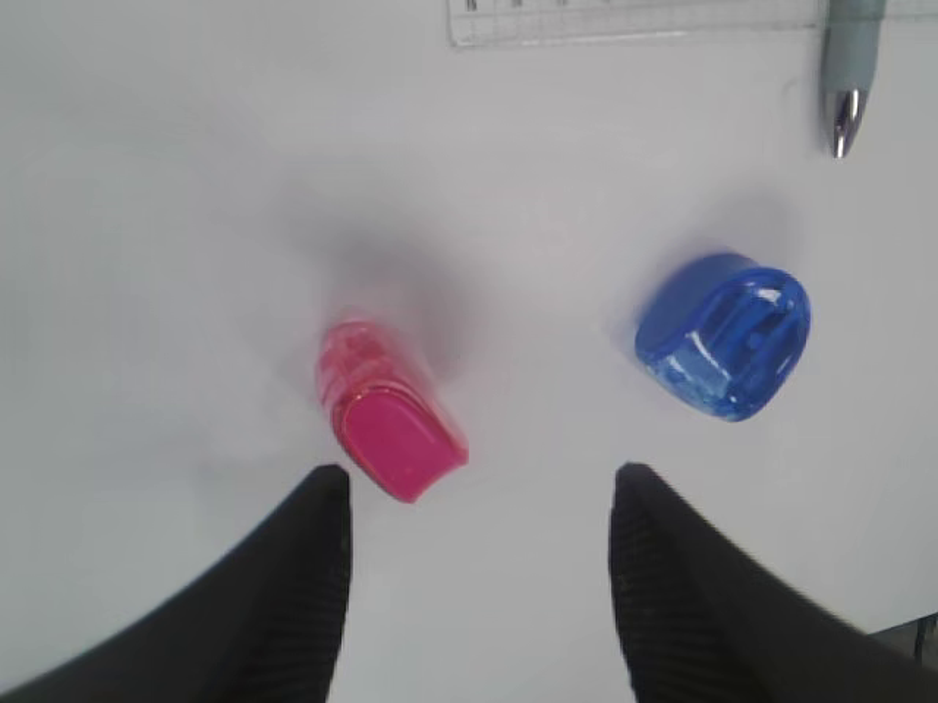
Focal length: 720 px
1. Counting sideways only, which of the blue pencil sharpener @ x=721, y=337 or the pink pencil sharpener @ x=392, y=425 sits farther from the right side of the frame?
the pink pencil sharpener
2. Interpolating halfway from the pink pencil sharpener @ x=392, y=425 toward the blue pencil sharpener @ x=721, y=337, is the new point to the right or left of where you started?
right
